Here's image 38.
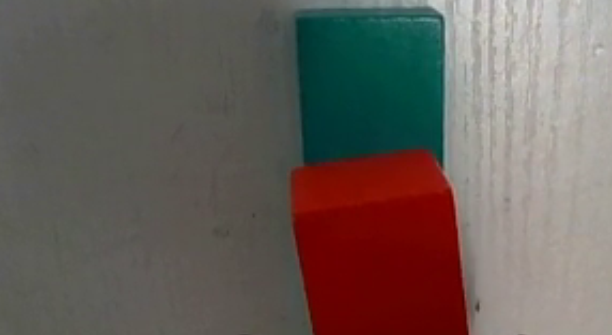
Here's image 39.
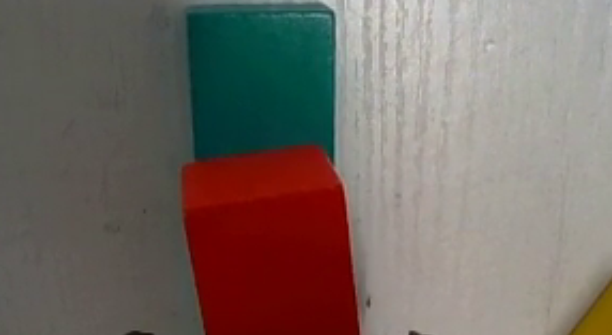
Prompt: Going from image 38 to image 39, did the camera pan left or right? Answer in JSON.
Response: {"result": "right"}

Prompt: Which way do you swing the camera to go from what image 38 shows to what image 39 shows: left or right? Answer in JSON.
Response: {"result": "right"}

